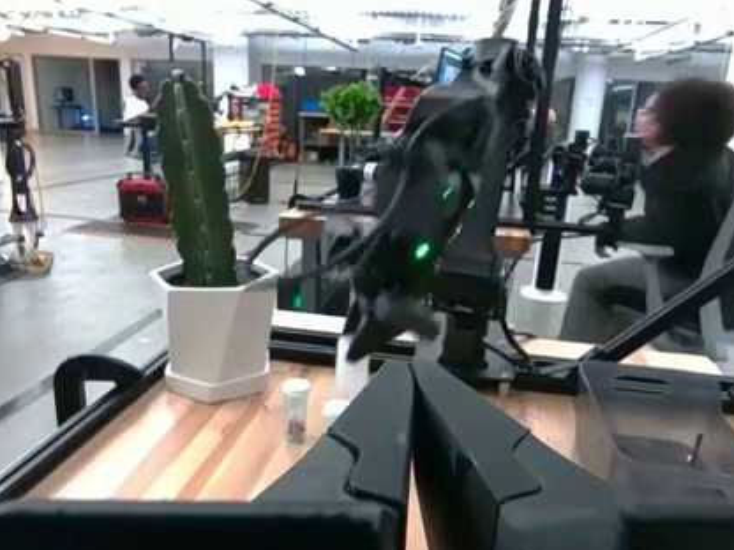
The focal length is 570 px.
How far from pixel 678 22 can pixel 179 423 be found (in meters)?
4.51

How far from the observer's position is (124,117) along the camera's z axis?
4.88m

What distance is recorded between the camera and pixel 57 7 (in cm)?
447.1

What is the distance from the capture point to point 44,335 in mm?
2879

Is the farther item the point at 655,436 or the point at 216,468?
the point at 655,436

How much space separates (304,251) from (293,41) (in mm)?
3078

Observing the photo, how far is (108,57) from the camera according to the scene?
15.517 feet

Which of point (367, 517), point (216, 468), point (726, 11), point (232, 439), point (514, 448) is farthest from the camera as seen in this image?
point (726, 11)

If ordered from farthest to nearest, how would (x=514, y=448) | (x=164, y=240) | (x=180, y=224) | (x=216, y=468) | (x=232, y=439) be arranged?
1. (x=164, y=240)
2. (x=180, y=224)
3. (x=232, y=439)
4. (x=216, y=468)
5. (x=514, y=448)

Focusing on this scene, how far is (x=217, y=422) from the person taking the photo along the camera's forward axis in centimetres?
62.1

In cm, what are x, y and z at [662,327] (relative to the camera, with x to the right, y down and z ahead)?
(35.4, 6.2, 68.0)

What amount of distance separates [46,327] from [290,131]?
245.2cm

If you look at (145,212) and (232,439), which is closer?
(232,439)

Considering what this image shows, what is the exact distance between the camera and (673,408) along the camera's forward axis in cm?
61.7

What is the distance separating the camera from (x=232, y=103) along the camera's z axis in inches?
179.72

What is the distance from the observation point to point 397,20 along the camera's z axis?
4.30 meters

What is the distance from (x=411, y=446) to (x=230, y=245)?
1.985ft

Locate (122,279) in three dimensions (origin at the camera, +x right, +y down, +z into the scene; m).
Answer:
(-1.642, 0.031, 3.831)

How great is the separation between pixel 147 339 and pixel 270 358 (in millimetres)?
2364

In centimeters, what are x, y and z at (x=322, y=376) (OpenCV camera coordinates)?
(-5.9, 13.2, 74.2)

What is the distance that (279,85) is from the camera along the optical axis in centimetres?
453.9

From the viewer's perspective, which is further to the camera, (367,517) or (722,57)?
(722,57)

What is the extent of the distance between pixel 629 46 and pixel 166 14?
135.88 inches
